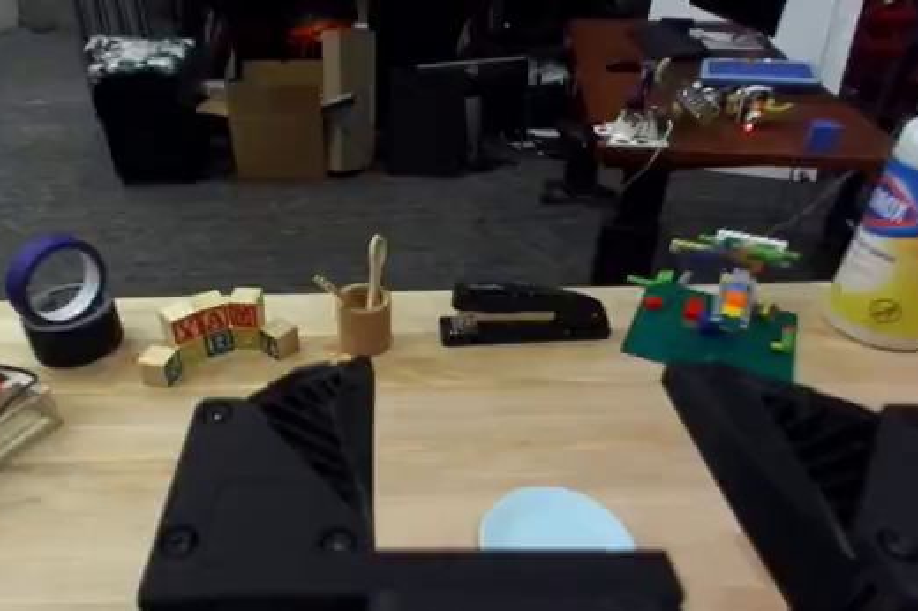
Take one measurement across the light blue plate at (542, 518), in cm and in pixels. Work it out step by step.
Physical span ≈ 10.4 cm
Edges: (482, 519), (617, 519)
Span in pixels = 617 - 482 = 135 px
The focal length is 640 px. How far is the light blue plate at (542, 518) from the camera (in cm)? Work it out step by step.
Depth = focal length × physical span / span in pixels = 640 × 10.4 / 135 = 49.3 cm
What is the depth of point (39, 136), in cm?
403.6
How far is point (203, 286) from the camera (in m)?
2.528
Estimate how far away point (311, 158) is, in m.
3.268
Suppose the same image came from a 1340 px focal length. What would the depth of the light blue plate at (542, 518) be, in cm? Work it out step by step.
Depth = focal length × physical span / span in pixels = 1340 × 10.4 / 135 = 103.2 cm
